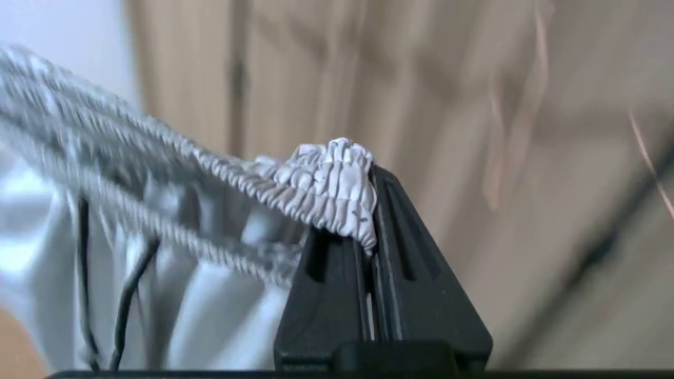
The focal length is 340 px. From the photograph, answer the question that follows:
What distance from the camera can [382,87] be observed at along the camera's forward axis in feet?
2.583

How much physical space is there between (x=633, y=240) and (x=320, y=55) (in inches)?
29.27

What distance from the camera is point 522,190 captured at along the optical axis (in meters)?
0.685

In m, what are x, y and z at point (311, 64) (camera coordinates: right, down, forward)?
(-0.061, -0.320, 0.872)

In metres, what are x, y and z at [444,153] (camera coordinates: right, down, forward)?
(0.240, -0.082, 0.754)

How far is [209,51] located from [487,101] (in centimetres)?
83.4

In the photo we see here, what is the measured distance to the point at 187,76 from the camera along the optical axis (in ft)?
3.907

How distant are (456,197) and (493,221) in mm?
96

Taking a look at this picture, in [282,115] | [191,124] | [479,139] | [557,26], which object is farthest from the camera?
[191,124]

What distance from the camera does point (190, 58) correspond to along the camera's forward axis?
3.752 feet

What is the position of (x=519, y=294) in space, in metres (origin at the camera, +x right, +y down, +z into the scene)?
(0.426, 0.239, 0.789)

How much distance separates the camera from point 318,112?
3.029 feet

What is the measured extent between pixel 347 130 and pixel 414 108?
0.194 m

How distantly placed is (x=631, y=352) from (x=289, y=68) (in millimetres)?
1004

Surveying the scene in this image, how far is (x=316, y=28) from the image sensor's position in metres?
0.812

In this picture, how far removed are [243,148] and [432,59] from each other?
0.725 meters

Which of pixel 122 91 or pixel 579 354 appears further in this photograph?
pixel 122 91

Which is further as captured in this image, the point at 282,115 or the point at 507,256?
the point at 282,115

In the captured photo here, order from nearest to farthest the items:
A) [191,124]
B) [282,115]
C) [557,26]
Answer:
[557,26], [282,115], [191,124]

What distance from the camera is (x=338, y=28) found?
79.0 centimetres

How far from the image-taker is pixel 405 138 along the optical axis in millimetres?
807

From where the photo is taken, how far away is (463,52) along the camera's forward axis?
641 millimetres
